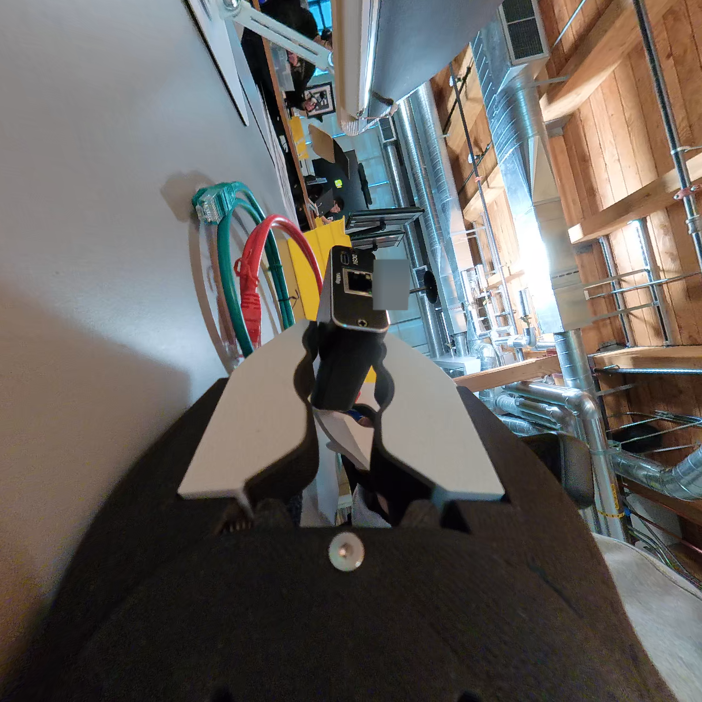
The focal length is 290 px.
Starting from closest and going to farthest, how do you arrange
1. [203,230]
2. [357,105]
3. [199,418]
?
1. [199,418]
2. [203,230]
3. [357,105]

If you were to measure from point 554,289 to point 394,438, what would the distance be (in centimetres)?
307.9

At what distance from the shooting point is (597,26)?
2.156m

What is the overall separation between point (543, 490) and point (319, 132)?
9.856ft

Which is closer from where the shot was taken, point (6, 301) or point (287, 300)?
point (6, 301)

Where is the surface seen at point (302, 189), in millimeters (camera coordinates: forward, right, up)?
(2862, -467, 1568)

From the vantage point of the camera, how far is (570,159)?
307.6cm

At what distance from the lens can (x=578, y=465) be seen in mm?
177

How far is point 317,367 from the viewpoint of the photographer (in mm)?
131

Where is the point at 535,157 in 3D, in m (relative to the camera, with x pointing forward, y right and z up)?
(2.519, 1.578, 1.659)

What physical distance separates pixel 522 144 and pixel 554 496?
3385 mm

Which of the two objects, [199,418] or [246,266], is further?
[246,266]

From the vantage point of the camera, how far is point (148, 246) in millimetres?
105

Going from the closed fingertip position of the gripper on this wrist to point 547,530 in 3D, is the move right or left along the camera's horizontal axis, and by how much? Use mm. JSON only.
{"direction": "right", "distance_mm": 39}

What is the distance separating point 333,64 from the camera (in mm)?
330

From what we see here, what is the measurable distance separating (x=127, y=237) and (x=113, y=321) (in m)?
0.033

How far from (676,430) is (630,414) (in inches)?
16.00

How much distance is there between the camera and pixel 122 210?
0.096 meters

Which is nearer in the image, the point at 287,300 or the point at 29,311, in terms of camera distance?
the point at 29,311

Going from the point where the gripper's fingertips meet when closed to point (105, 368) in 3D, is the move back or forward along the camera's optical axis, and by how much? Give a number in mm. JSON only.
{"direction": "back", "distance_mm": 69}

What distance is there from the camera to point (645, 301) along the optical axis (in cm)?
265.8

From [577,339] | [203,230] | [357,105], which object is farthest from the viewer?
[577,339]

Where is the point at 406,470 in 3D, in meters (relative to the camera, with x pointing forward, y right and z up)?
(0.067, 0.013, -0.027)

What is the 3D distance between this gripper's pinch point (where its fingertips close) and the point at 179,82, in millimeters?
185

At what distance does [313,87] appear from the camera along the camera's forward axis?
2.938 m

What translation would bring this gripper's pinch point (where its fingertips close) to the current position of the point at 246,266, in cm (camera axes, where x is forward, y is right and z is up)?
(2.5, -5.9, 3.9)

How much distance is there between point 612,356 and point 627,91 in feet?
7.209
